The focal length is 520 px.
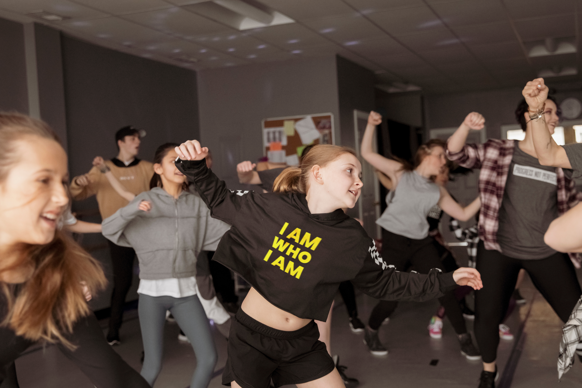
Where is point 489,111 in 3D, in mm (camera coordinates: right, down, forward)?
(3872, -1615, 10148)

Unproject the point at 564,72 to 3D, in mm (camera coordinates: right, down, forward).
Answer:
(4374, -1942, 8320)

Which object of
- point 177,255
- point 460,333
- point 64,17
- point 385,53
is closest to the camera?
point 177,255

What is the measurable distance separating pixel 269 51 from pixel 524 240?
162 inches

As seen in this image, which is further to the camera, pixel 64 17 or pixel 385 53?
pixel 385 53

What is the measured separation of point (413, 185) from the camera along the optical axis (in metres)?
3.84

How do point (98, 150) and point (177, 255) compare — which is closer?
point (177, 255)

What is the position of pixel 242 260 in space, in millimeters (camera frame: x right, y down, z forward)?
(-185, 257, 2004)

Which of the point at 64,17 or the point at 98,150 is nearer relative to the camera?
the point at 64,17

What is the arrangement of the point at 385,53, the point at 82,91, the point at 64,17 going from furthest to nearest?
the point at 385,53 → the point at 82,91 → the point at 64,17

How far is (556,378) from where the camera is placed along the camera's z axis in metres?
3.30

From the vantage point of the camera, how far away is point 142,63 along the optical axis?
6152 millimetres

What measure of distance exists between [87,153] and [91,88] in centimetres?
68

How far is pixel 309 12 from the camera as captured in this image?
4.63m

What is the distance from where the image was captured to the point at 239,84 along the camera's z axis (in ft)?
22.7

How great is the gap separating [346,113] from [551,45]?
2.71m

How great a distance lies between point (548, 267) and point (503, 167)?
0.59 meters

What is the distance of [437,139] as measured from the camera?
4.03 meters

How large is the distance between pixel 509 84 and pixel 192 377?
868cm

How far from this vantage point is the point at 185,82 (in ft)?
22.8

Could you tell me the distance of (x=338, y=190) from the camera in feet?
6.46

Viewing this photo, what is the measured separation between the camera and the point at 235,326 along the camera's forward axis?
2.01 meters

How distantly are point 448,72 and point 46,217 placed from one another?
7725 millimetres
